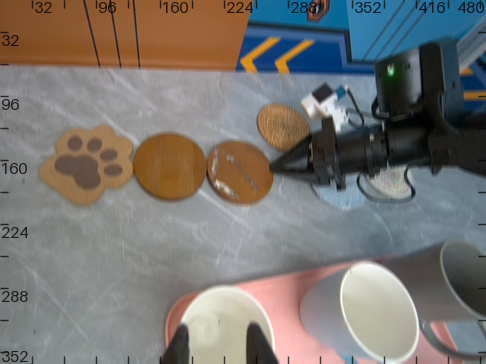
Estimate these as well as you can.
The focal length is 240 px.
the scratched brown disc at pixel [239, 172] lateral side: Right.
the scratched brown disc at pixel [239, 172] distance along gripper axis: 11.9 inches.
